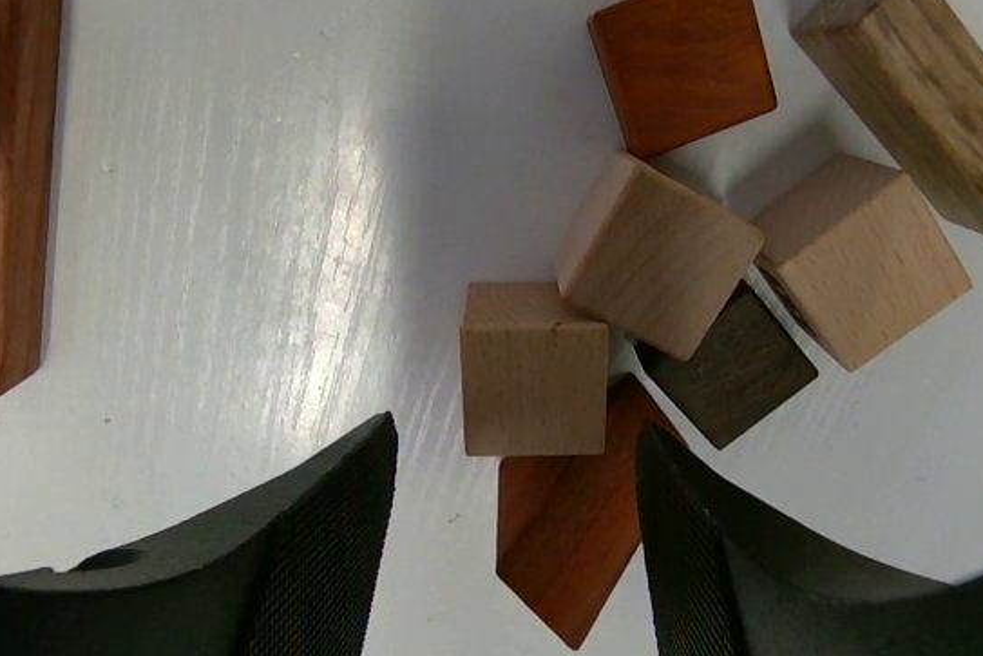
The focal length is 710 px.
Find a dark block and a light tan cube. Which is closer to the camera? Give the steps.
Dark block: pixel (746, 370), depth: about 16.1 cm
Light tan cube: pixel (654, 258), depth: about 13.5 cm
Comparison: 13.5 < 16.1
Closer to the camera: light tan cube
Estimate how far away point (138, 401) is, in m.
0.174
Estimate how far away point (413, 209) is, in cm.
15.8
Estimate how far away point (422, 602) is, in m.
0.201
